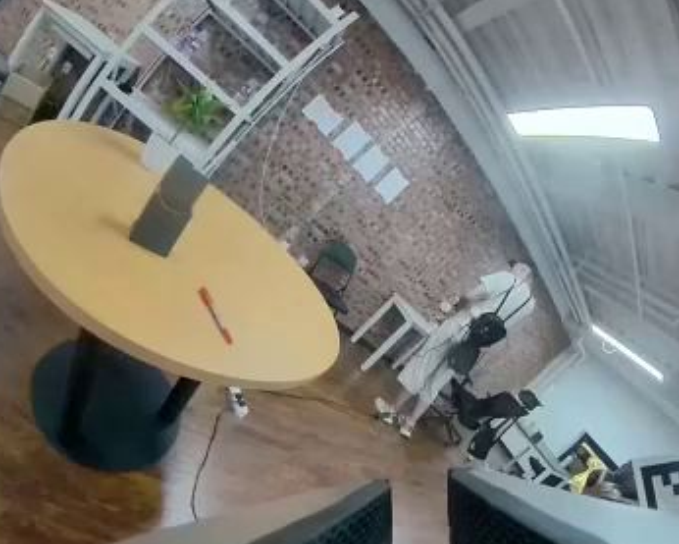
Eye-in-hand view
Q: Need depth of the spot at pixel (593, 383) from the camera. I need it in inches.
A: 115.5 inches.
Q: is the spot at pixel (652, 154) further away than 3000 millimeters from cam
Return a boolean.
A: False
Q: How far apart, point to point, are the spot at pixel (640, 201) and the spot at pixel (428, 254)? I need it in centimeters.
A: 185.9 centimeters.
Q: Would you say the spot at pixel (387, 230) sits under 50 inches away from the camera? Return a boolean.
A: False
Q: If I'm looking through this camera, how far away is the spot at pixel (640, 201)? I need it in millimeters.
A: 1528 millimeters.
